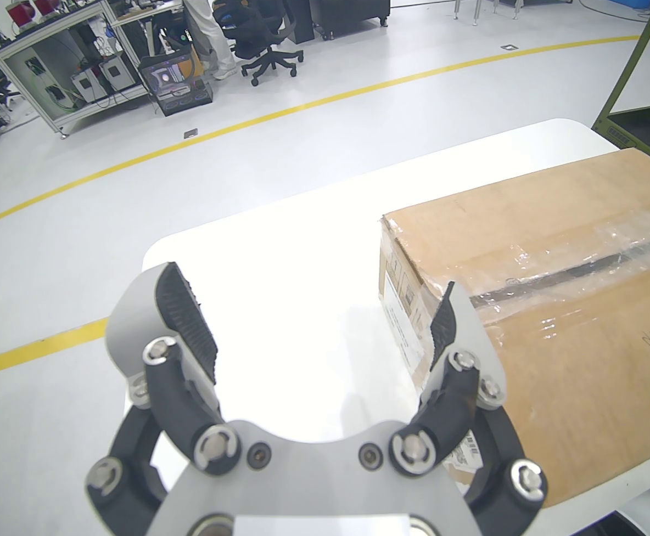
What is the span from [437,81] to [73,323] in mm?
2847

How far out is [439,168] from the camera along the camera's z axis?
54.1 cm

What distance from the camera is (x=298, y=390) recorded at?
0.34 meters

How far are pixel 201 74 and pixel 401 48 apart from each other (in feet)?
6.23

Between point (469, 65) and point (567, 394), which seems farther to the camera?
point (469, 65)

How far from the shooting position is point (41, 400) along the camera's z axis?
0.97 metres

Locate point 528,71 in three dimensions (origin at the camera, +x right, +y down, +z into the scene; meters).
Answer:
(1.617, -1.561, 1.986)

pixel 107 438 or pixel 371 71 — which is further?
pixel 371 71

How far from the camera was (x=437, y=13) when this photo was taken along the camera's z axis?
3025 millimetres

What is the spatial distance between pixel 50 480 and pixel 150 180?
5.539ft

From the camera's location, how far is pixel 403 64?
227.6 cm

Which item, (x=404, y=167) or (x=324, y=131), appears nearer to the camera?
(x=404, y=167)

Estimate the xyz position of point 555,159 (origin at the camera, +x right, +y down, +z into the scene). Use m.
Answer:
(0.460, -0.217, 0.509)

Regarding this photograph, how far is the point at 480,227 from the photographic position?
0.25 m

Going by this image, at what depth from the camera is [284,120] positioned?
1960 mm

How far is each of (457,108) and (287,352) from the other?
2080 mm

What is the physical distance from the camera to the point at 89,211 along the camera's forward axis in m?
1.65
